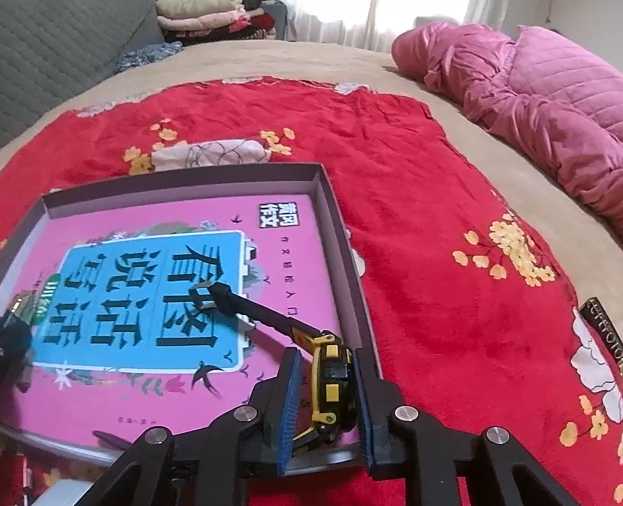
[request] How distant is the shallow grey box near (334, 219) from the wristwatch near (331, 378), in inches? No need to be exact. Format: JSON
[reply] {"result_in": 5}
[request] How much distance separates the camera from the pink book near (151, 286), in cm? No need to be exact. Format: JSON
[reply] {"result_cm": 18}
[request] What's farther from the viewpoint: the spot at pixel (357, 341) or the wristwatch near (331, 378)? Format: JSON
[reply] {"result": "spot at pixel (357, 341)"}
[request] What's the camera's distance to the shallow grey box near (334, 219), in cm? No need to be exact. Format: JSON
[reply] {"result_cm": 21}
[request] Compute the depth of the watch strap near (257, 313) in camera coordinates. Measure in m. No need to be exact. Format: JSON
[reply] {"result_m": 0.15}
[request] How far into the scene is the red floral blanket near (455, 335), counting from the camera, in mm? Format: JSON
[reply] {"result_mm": 179}
